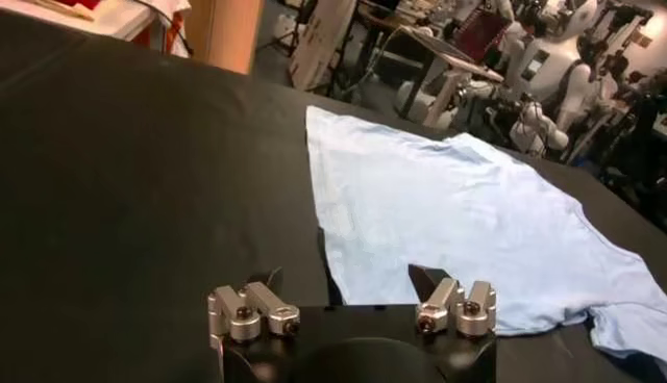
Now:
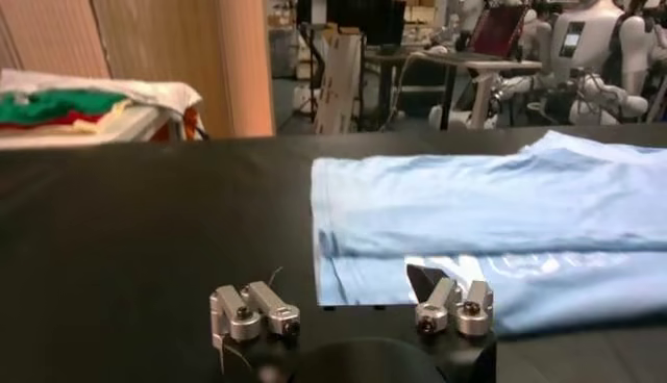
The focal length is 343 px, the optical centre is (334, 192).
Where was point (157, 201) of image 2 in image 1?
[159, 110]
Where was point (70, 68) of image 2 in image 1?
out of view
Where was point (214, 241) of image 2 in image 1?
[203, 155]
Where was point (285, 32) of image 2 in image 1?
out of view
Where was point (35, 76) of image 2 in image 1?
out of view
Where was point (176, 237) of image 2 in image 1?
[175, 144]
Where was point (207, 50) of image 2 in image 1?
out of view
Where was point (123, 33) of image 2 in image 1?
out of view
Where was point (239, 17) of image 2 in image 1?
out of view
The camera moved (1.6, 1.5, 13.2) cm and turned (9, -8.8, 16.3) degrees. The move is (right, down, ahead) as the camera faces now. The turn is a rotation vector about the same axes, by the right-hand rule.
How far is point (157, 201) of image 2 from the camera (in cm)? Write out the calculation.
In image 1: (159, 110)
Lens distortion: small
Without the rotation = (159, 110) rotated by (-9, 8.8, -16.3) degrees = (215, 209)
Shift in x = 215 − 157 = 58 px
Pixels from centre = 215 − 334 = -119 px
Depth = (focal length × move right − pixels from centre × move ahead) ÷ shift = (343 × 1.6 − (-119) × 13.2) ÷ 58 = (548.8 − (-1570.8)) ÷ 58 = 2119.6 ÷ 58 = 36.5 cm
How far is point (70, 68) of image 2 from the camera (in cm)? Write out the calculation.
In image 1: out of view, so can't triangulate
Depth ≈ 147.9 cm
